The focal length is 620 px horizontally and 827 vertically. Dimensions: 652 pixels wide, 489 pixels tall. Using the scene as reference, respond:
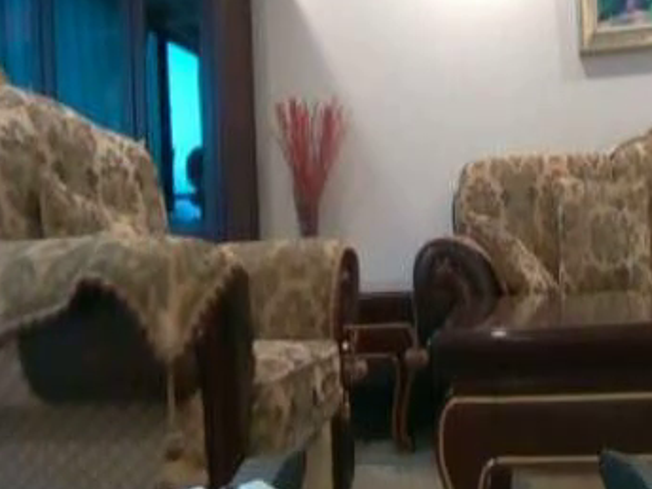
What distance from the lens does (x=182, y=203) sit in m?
3.359

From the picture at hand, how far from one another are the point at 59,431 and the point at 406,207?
2342mm

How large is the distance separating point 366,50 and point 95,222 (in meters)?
2.049

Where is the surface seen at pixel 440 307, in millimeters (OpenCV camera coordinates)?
(448, 180, 2339)

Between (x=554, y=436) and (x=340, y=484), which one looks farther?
(x=340, y=484)

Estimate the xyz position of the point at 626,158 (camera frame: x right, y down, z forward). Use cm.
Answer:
(144.2, -31.7, 276.7)

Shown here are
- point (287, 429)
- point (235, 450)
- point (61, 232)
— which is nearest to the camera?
point (235, 450)

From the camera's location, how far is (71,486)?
4.073ft

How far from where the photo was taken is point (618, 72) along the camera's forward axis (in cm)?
301.0

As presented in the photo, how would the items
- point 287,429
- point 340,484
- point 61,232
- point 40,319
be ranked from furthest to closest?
point 340,484, point 61,232, point 287,429, point 40,319

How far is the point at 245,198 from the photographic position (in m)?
3.487

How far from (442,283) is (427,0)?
4.837 ft

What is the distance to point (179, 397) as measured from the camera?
1.121m

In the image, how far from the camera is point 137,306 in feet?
3.364

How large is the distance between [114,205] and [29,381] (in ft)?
2.834

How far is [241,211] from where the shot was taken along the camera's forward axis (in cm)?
344.2

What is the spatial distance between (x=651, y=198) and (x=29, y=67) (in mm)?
3263

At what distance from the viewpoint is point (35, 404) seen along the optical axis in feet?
3.718

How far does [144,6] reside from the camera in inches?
133.95

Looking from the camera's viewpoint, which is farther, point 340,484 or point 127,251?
point 340,484

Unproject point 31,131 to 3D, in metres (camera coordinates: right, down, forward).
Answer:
(-0.736, -0.216, 1.697)

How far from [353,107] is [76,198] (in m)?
1.962

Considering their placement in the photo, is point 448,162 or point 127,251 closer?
point 127,251
